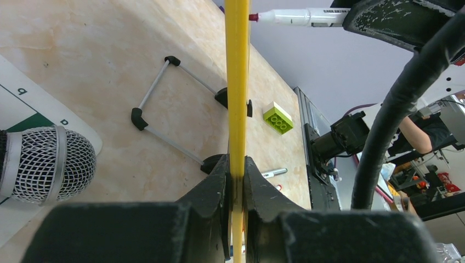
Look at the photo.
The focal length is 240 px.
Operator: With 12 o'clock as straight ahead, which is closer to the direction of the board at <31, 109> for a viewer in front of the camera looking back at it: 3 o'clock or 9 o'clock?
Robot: 3 o'clock
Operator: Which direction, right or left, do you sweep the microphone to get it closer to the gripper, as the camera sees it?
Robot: right
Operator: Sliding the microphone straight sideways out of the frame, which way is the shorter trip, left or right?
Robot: left
